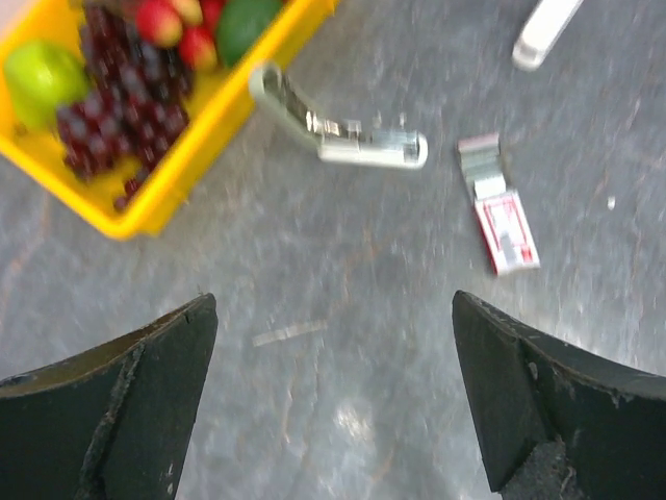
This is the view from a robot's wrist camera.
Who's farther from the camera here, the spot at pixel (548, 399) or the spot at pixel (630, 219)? the spot at pixel (630, 219)
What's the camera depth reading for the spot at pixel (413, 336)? approximately 36 centimeters
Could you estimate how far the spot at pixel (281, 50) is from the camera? approximately 40 centimeters
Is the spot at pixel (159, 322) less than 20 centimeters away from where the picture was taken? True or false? true
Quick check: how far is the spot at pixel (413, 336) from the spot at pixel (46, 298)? approximately 36 centimeters
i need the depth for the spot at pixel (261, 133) approximately 42 centimeters
